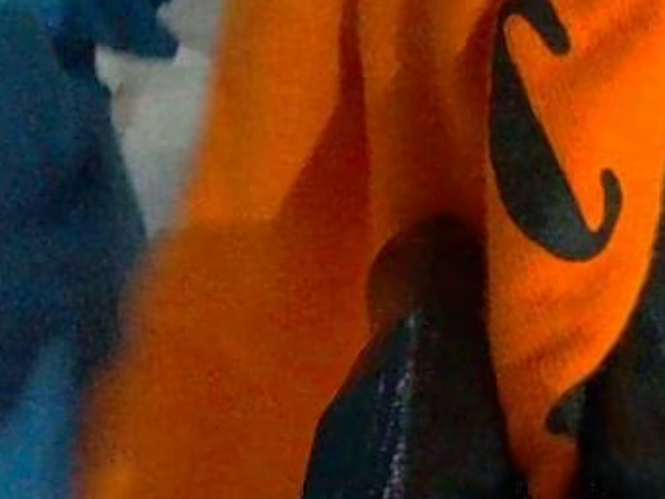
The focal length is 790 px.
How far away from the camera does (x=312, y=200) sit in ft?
0.361

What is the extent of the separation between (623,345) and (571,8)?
0.098 feet

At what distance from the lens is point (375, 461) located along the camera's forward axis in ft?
0.201

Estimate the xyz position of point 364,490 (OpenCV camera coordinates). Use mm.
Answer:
(3, 18, 61)

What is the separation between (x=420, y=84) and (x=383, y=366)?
32mm

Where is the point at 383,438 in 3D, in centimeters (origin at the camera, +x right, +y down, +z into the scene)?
(0.4, 1.5, 6.2)

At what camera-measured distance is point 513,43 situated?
65 mm

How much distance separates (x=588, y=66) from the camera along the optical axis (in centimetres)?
6.3

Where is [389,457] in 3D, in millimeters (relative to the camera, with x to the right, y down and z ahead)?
(4, 16, 61)

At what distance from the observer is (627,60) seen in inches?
2.49

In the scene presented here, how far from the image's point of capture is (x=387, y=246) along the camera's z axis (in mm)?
90

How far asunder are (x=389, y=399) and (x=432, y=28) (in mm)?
37

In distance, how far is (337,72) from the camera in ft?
0.332

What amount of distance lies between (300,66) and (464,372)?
52 millimetres

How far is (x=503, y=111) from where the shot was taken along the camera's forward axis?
2.55 inches

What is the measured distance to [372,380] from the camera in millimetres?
66
